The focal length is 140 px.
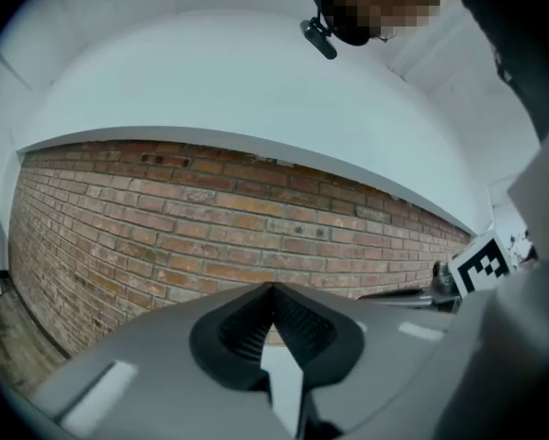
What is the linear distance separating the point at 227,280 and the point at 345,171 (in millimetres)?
549

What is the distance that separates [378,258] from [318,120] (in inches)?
24.25

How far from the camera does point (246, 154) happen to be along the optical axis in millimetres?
488

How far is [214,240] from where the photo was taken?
439mm

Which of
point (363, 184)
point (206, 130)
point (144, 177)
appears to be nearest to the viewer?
point (206, 130)

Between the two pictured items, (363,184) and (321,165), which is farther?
(363,184)

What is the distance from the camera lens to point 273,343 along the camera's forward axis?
43.2cm

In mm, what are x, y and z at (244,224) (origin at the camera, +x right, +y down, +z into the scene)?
(-99, 16, 462)

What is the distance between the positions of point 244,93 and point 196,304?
55.0 cm

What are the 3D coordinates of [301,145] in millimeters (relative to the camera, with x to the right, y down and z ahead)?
(79, -216, 379)

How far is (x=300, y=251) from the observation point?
1.597 ft

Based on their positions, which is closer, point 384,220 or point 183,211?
point 183,211

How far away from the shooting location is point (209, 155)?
1.520 ft

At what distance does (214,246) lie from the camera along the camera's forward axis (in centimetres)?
43.7

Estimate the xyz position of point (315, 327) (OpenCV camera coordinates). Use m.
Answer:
(0.022, 0.057, 0.064)

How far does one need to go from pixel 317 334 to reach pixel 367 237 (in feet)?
2.014

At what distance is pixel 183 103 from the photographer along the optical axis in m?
0.324

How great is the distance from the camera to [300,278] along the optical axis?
0.477m

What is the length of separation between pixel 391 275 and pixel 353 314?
0.769 metres

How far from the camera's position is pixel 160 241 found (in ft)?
1.321

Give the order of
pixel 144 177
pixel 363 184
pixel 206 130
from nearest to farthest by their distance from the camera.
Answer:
pixel 206 130 → pixel 144 177 → pixel 363 184

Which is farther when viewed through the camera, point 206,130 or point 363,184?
point 363,184

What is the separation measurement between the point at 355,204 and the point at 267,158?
1.335ft
